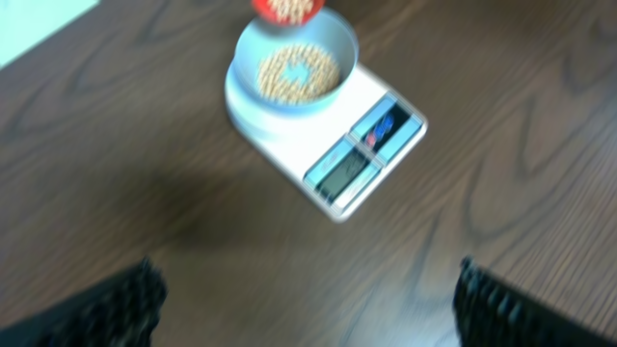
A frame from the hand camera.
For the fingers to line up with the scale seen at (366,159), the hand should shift 2.4 in right.
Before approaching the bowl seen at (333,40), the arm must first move 1.0 in right and 2.1 in up.
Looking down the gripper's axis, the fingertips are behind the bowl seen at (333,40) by 11.8 in.
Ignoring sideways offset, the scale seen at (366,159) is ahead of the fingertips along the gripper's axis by 9.5 in.
